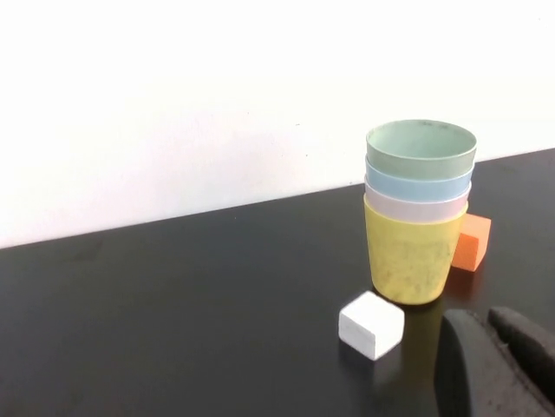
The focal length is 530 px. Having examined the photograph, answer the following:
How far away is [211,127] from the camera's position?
0.571 m

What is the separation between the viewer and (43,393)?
388 millimetres

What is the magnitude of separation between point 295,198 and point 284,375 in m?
0.292

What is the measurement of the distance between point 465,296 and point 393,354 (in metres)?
0.099

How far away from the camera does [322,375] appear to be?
0.384 meters

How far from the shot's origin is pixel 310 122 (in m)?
0.606

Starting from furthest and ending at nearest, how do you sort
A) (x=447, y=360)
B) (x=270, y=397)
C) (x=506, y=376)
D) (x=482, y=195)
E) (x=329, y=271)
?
(x=482, y=195), (x=329, y=271), (x=270, y=397), (x=447, y=360), (x=506, y=376)

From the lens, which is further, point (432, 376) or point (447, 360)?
point (432, 376)

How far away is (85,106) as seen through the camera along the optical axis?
1.711 ft

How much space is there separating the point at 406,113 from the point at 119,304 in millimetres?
396

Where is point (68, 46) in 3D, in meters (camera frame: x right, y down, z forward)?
(-0.196, -0.155, 0.493)

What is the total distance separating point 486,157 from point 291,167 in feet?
0.912

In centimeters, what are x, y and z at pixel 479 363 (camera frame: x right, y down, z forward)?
(3.4, 2.5, 9.0)

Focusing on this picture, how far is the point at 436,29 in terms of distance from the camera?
0.604 m

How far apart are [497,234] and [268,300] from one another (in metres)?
0.246

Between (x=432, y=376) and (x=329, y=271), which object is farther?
(x=329, y=271)

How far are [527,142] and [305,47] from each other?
35.6 centimetres

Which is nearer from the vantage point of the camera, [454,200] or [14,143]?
[454,200]

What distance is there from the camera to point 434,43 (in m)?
0.612

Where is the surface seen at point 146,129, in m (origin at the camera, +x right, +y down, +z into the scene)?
(-0.139, -0.088, 0.550)

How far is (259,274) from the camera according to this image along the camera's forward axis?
504 millimetres

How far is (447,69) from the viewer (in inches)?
24.89

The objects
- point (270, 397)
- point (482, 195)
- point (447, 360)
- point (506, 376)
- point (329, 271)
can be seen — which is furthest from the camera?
point (482, 195)
